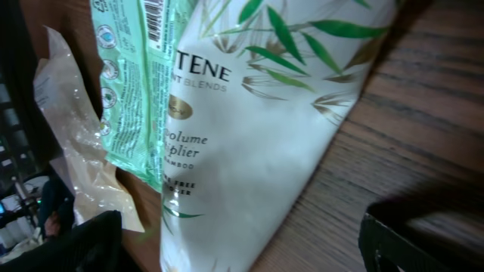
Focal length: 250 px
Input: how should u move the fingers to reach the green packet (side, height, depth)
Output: 4.7 centimetres to the left, then 7.0 centimetres up, then 5.1 centimetres forward.
